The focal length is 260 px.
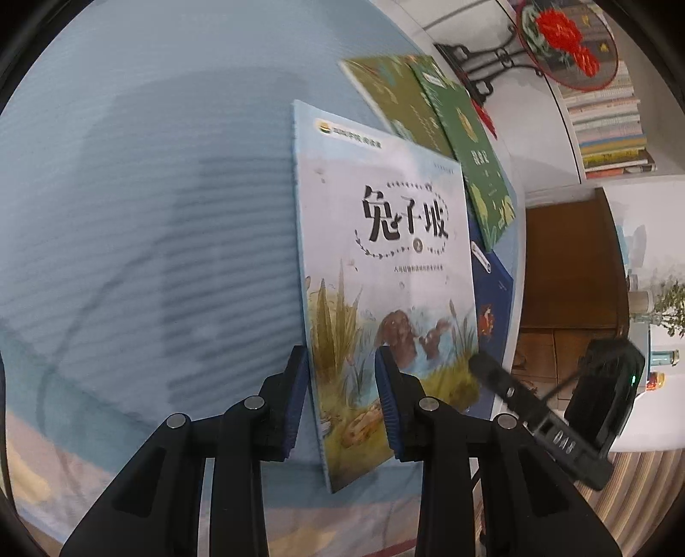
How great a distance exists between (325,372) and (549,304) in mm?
521

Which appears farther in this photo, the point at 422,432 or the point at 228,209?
the point at 228,209

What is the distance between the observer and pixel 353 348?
138 mm

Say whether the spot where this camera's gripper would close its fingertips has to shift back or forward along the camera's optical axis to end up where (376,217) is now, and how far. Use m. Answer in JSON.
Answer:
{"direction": "forward", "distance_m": 0.021}

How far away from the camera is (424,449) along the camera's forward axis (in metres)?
0.062

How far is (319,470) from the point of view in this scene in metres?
0.127

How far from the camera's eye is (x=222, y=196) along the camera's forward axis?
0.103 metres

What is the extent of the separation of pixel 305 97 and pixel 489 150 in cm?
30.2

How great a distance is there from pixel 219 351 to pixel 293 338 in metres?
0.036

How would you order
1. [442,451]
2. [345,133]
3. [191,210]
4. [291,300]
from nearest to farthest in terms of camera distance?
[442,451], [191,210], [291,300], [345,133]

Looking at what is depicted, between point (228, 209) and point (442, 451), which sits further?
point (228, 209)

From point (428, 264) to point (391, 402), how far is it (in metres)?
0.117

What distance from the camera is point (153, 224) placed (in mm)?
85

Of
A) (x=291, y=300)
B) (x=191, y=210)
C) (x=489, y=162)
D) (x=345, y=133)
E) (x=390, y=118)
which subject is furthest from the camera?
(x=489, y=162)

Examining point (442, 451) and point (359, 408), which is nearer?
point (442, 451)

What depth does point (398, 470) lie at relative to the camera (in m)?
0.169

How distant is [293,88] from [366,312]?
0.140 meters

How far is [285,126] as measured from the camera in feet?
0.399

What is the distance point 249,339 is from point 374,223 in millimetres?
94

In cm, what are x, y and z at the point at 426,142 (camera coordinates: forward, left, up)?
(19.8, -7.6, 12.5)

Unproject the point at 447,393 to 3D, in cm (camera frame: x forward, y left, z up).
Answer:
(18.9, -8.7, -8.7)

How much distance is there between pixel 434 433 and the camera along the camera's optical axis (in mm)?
63

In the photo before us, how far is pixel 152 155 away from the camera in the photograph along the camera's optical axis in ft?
0.268

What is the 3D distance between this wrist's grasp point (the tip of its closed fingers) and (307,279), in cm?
4.1

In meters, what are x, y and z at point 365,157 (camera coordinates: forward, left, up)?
(0.150, -0.016, 0.080)

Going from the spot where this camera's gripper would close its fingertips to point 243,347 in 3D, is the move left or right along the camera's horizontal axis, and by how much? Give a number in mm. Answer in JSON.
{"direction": "left", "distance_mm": 42}

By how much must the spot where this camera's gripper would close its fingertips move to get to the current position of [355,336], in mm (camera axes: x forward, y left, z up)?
(9, -9, 7)
